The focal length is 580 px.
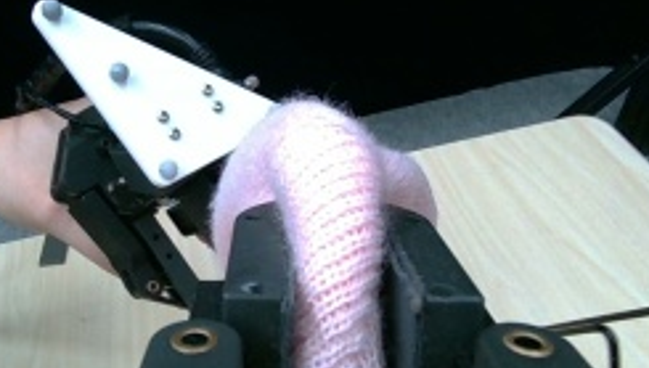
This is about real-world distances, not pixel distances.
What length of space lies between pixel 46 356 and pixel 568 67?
4.485 ft

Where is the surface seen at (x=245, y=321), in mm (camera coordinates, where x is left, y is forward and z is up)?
(11, 78, -19)

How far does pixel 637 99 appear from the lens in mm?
1435

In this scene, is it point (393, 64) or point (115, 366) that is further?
point (393, 64)

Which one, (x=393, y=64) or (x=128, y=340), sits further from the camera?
(x=393, y=64)

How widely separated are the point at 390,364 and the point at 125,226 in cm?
17.6

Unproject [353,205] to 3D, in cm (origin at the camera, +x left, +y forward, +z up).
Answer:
(-0.5, 9.7, -0.4)

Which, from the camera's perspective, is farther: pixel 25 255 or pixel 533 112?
pixel 533 112

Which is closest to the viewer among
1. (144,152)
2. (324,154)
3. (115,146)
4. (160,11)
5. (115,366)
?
(324,154)

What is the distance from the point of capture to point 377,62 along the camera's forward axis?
124.5 cm

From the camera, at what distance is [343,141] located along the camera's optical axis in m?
0.112

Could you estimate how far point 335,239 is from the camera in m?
0.093

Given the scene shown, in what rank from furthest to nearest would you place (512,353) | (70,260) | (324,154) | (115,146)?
(70,260) > (115,146) > (324,154) > (512,353)

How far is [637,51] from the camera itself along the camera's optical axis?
137.9 centimetres

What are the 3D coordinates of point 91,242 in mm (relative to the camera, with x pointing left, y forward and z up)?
(105, 251, -26)

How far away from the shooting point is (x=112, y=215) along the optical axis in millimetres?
236

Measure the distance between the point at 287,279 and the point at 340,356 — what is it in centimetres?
1.4

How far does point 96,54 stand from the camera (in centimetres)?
18.9

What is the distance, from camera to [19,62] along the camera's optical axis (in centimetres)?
97.8

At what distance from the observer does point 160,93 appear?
199 mm

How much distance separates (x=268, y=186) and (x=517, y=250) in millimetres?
382

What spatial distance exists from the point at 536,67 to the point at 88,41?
4.487ft

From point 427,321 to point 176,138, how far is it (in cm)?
14.3
